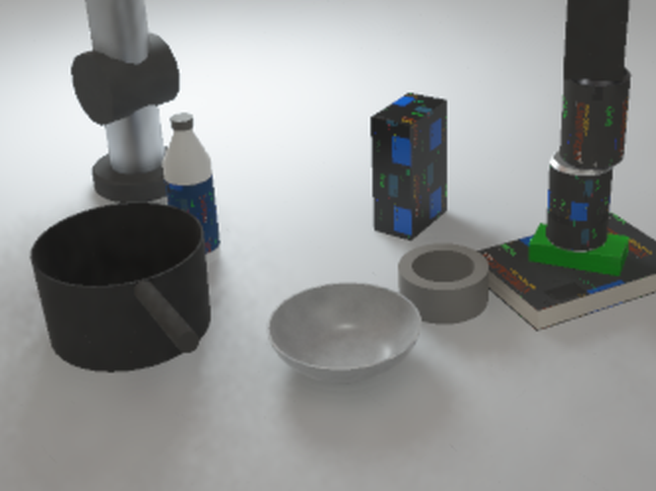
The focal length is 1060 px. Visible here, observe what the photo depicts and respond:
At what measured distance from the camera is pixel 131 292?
1.155m

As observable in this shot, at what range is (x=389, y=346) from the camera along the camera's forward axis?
1.211m

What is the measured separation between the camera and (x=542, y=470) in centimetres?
103.2

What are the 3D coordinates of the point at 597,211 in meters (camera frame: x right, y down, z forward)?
(0.319, -0.040, 1.248)

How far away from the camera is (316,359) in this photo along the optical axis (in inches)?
47.24

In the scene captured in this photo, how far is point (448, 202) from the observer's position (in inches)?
60.06

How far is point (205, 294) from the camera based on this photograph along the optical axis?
125.3cm

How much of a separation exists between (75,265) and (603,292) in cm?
64.5

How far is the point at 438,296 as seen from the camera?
1.238m

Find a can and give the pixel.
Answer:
(578, 206)

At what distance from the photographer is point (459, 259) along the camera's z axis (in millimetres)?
1309

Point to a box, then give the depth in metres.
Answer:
(408, 164), 1.376 metres

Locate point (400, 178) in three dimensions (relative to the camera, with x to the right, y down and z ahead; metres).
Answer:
(0.096, -0.089, 1.393)
